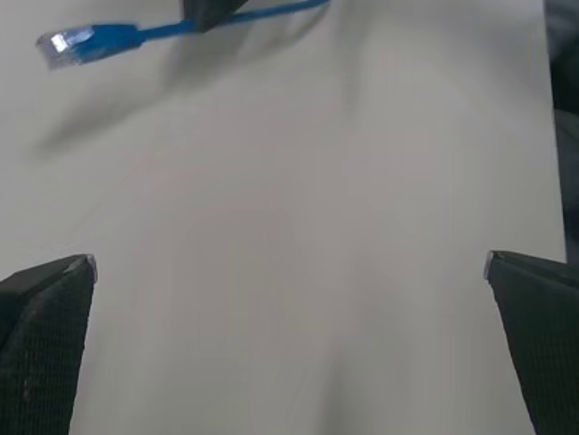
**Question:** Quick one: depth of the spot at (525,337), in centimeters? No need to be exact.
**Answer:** 9cm.

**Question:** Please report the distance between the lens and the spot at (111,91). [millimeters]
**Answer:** 266mm.

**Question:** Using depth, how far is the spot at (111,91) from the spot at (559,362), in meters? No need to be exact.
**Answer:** 0.23m.

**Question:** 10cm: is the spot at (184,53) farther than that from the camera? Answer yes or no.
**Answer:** Yes.

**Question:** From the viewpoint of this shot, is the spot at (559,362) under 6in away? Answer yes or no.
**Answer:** Yes.

